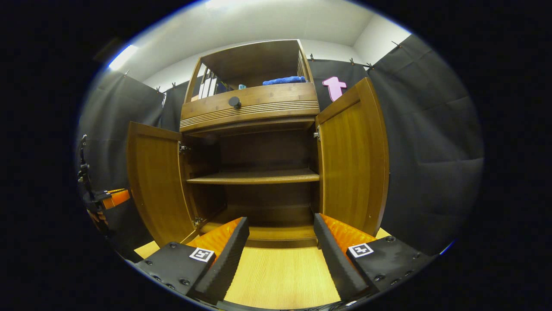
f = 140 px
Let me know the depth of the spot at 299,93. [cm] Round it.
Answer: 15 centimetres from the camera.
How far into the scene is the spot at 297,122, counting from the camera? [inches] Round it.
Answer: The depth is 6 inches.
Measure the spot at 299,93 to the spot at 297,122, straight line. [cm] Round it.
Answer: The distance is about 4 centimetres.
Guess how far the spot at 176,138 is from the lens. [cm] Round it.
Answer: Estimated at 14 centimetres.
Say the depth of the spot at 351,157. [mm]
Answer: Close to 85 millimetres.
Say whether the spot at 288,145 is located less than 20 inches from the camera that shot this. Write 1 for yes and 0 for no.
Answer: 1
